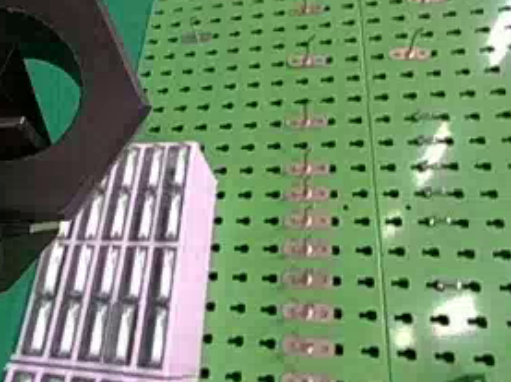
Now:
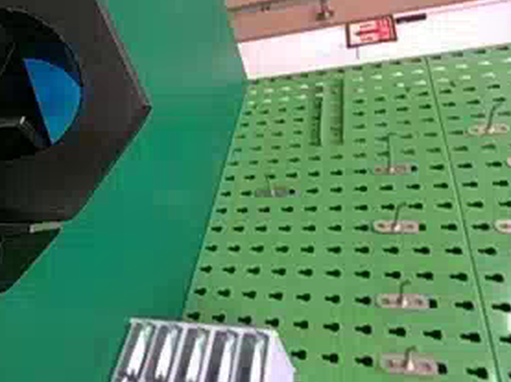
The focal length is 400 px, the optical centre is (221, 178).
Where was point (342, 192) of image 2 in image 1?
[261, 34]
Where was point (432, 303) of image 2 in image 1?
[331, 121]
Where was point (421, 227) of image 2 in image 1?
[328, 60]
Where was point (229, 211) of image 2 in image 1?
[157, 57]
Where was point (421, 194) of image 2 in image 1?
[331, 31]
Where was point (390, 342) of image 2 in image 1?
[295, 153]
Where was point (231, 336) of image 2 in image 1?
[159, 149]
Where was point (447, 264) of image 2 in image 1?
[347, 89]
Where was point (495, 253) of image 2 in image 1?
[385, 77]
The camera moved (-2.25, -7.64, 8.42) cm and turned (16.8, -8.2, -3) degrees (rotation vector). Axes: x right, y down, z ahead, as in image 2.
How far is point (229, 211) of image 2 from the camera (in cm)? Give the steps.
Match in image 1: (157, 57)
Lens distortion: small
Without the rotation = (157, 57) rotated by (-16.8, 8.2, 3) degrees = (220, 177)
Shift in y = 177 - 211 = -34 px
Pixels from centre = 177 - 178 = -1 px
Depth = (focal length * move down - pixels from centre * move ahead) / shift = (400 * (-7.64) - (-1) * 8.42) / (-34) = (-3056 - (-8.42)) / (-34) = -3047.58 / (-34) = 89.6 cm
